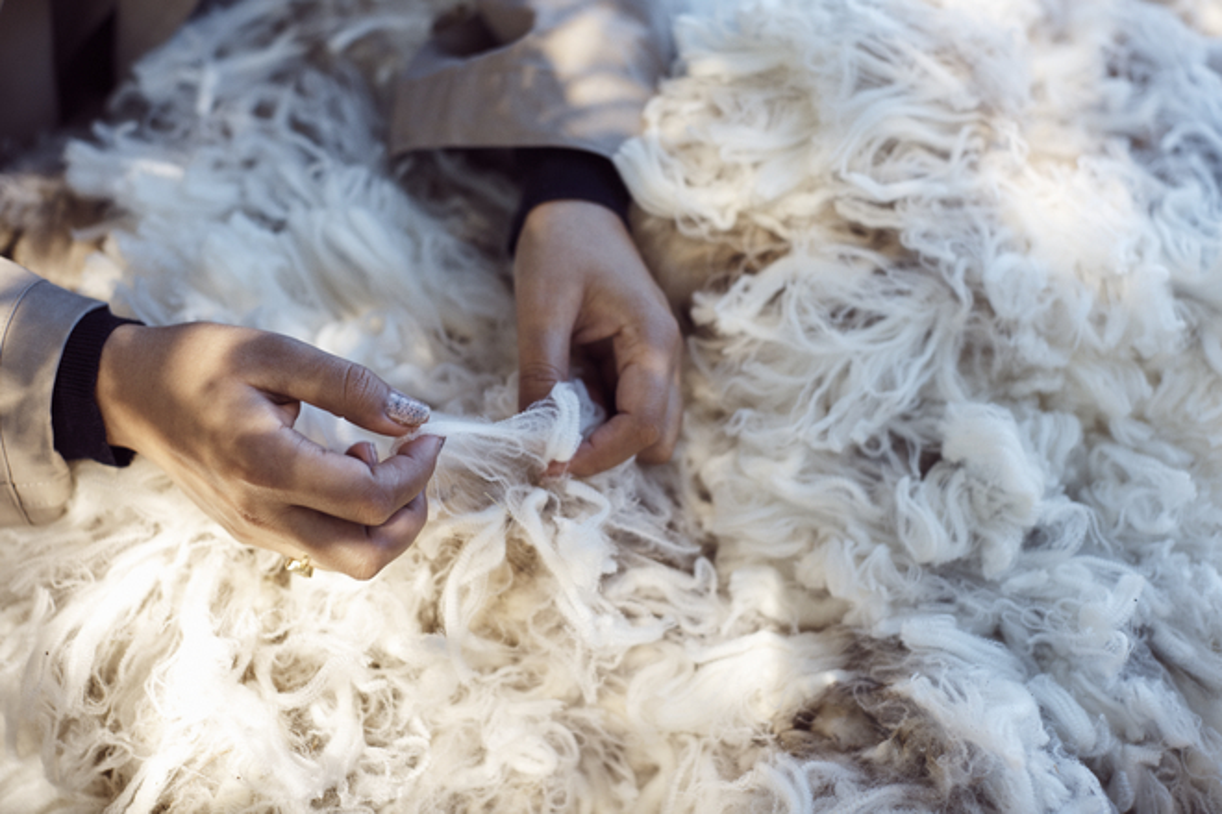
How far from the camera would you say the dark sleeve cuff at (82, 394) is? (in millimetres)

374

